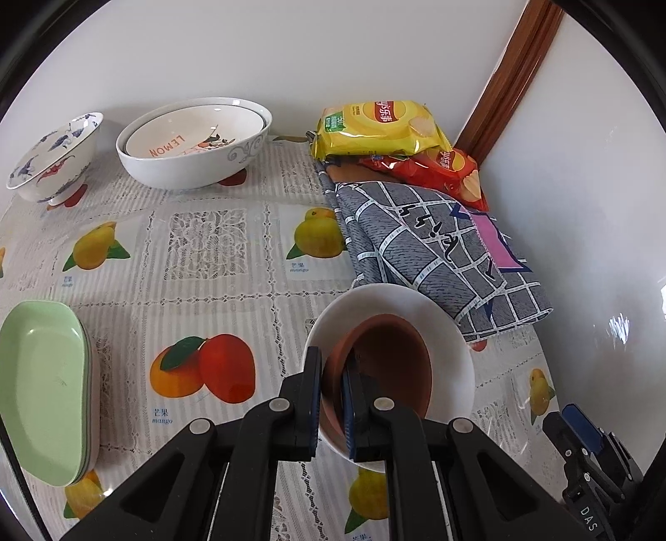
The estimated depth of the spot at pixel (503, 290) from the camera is 26.5cm.
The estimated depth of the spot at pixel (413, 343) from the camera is 13.1cm.
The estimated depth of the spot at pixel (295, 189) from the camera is 29.9cm.
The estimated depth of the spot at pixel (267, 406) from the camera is 7.3cm.
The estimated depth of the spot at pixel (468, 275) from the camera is 25.2cm.
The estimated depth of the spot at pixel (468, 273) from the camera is 25.6cm.
